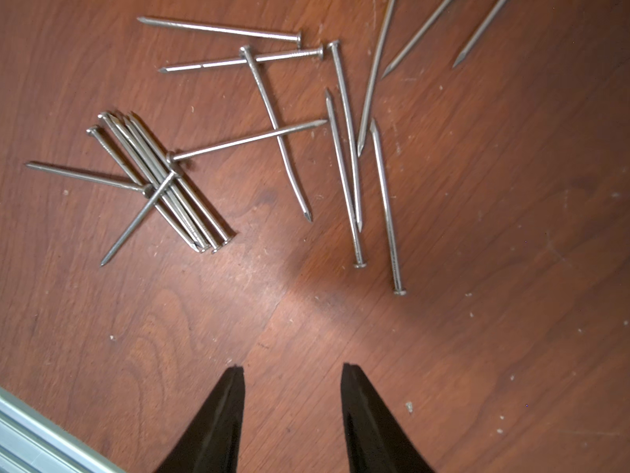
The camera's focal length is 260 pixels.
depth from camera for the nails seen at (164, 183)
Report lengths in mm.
About 121 mm.
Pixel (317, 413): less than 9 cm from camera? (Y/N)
N.
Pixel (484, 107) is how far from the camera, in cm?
About 11 cm.
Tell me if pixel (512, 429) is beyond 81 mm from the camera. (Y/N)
Y.
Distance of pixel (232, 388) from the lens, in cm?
About 8 cm.
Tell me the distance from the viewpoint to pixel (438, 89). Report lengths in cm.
About 11 cm.
